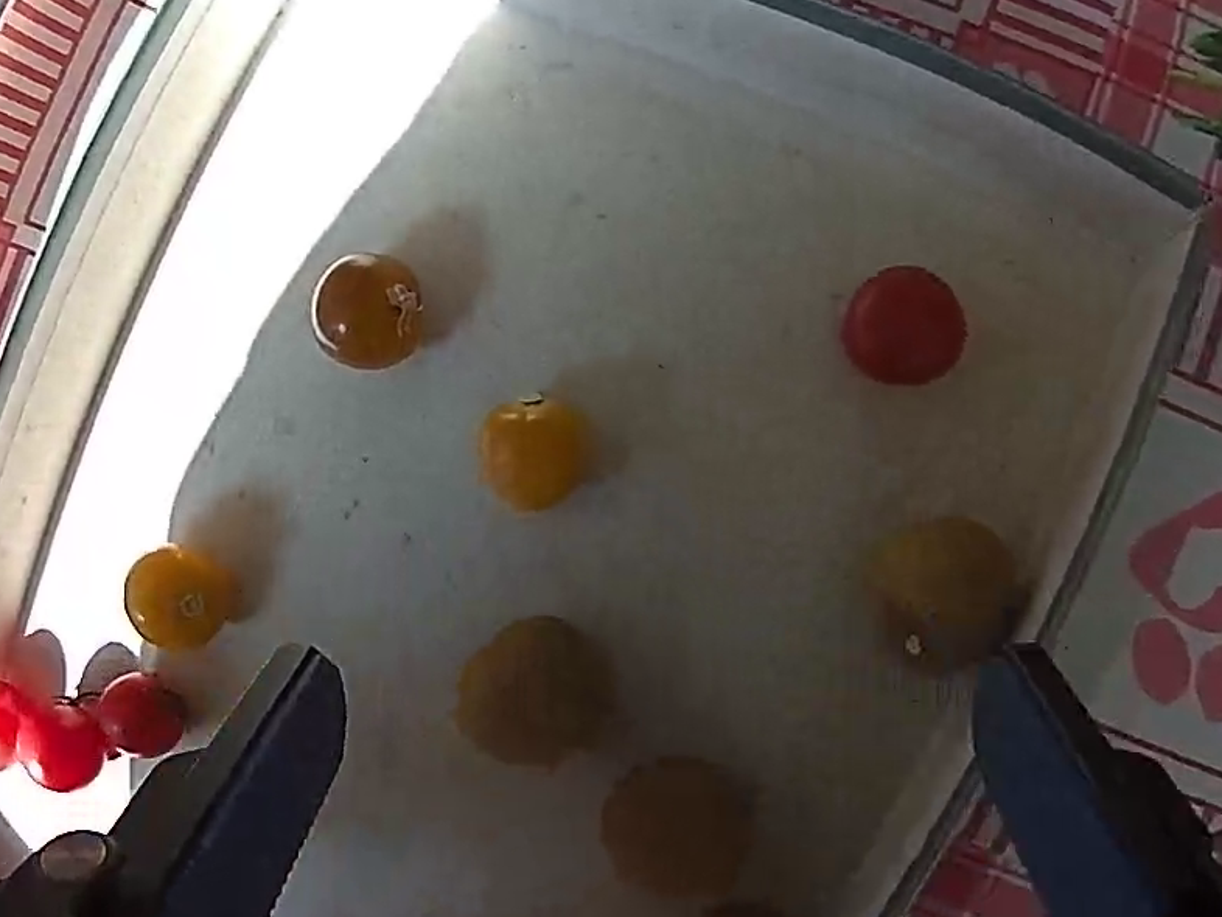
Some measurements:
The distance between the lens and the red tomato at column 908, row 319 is 15.9 centimetres.
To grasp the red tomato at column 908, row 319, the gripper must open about 2.2 centimetres.
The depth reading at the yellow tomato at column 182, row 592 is 17.7 centimetres.
